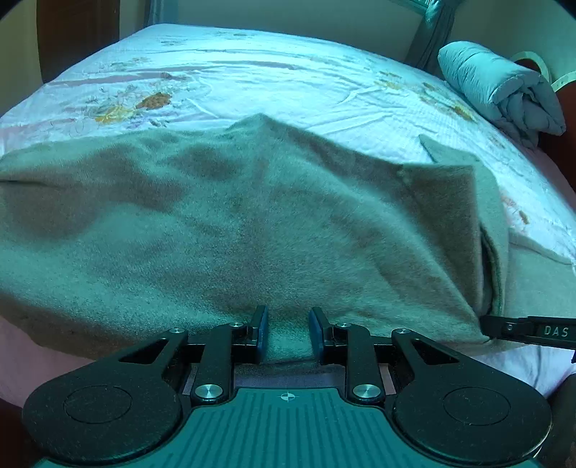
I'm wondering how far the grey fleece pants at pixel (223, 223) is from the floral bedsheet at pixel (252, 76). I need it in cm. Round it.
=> approx. 40 cm
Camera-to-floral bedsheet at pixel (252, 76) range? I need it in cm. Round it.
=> approx. 44 cm
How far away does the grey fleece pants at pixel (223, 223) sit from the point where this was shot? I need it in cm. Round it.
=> approx. 19 cm
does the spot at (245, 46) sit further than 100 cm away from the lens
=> no
